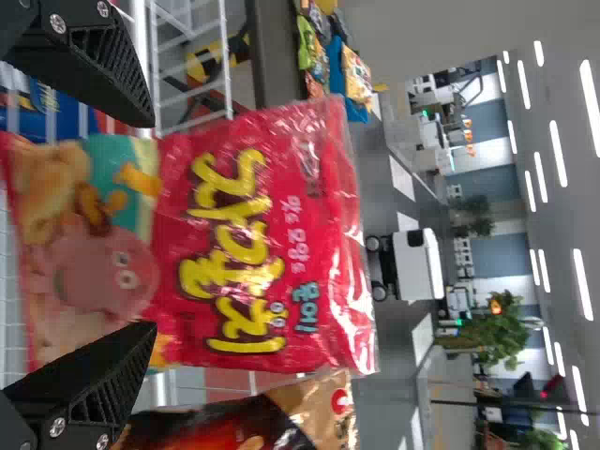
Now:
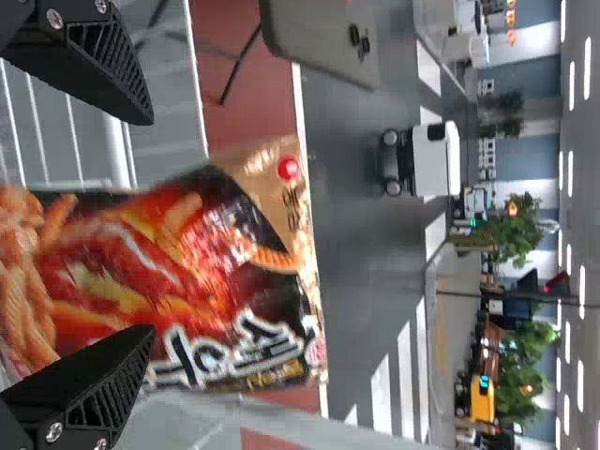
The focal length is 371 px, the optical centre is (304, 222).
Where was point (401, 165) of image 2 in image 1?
[384, 270]
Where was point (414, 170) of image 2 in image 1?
[397, 274]
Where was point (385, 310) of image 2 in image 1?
[379, 426]
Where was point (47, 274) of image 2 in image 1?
out of view
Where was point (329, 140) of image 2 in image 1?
hidden
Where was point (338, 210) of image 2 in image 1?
hidden
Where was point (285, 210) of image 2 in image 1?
[337, 442]
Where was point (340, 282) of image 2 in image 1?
hidden
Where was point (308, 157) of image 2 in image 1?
hidden
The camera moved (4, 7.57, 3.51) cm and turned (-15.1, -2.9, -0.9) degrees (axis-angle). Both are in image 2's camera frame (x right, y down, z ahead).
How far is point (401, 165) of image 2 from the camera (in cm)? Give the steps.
Same point in image 1: (384, 270)
Lens distortion: small
Corrected for the turn = (384, 270) rotated by (15.1, 2.9, 0.9) degrees = (404, 173)
Disparity in y = 173 - 165 = 8 px, too small to triangulate
Depth by eye ~ 376.9 cm
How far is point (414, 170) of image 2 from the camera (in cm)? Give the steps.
Same point in image 1: (397, 274)
Lens distortion: small
Corrected for the turn = (397, 274) rotated by (15.1, 2.9, 0.9) degrees = (417, 177)
Disparity in y = 177 - 170 = 7 px, too small to triangulate
Depth by eye ~ 363.9 cm
